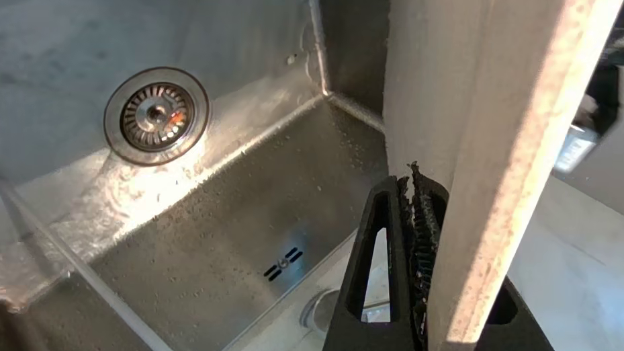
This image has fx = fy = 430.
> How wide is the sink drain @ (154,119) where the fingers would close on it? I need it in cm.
Probably around 11.5 cm.
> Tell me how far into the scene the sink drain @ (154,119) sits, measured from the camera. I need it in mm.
Approximately 474 mm.
